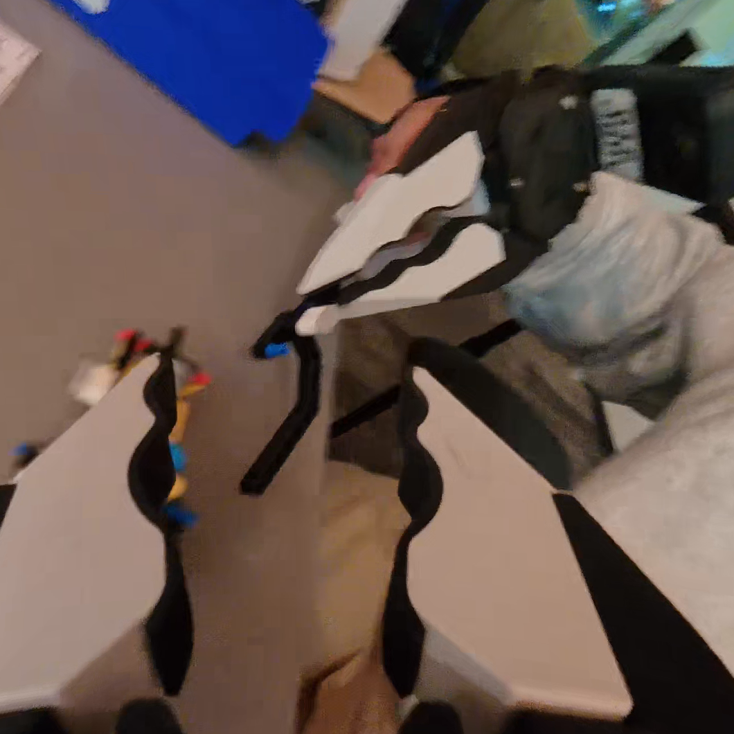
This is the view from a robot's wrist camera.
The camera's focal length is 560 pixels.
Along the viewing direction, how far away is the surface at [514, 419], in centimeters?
51.2
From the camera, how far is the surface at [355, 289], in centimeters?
26.0
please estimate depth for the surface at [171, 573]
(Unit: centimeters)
7.1
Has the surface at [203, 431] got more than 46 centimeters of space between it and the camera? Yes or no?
no
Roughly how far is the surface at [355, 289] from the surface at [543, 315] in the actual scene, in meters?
0.232
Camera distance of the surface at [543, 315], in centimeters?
44.9
